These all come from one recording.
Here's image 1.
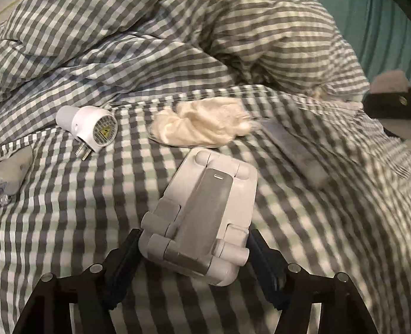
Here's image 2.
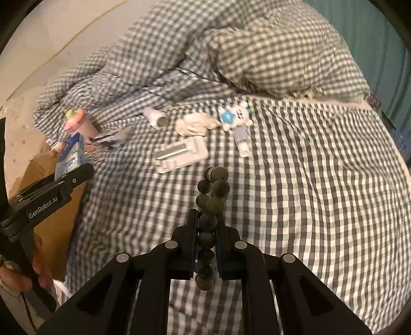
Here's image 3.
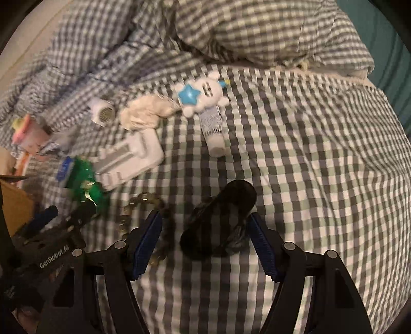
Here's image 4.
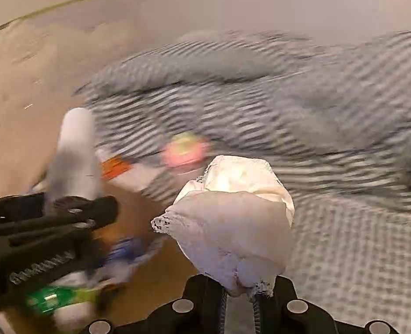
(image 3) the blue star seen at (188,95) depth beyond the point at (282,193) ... 39 millimetres
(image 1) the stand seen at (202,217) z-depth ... 103 millimetres
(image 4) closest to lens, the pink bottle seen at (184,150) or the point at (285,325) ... the point at (285,325)
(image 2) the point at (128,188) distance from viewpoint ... 308 millimetres
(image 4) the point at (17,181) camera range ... 725 millimetres
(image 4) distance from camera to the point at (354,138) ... 437 millimetres
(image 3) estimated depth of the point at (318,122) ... 180 millimetres
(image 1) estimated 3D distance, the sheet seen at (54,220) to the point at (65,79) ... 202 millimetres
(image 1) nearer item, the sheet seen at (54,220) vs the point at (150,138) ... the sheet seen at (54,220)
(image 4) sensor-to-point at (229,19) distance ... 1279 millimetres
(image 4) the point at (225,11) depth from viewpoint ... 1264 millimetres
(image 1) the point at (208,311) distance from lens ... 83 millimetres
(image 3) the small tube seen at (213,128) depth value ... 187 millimetres
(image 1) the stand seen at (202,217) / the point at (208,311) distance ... 59 millimetres
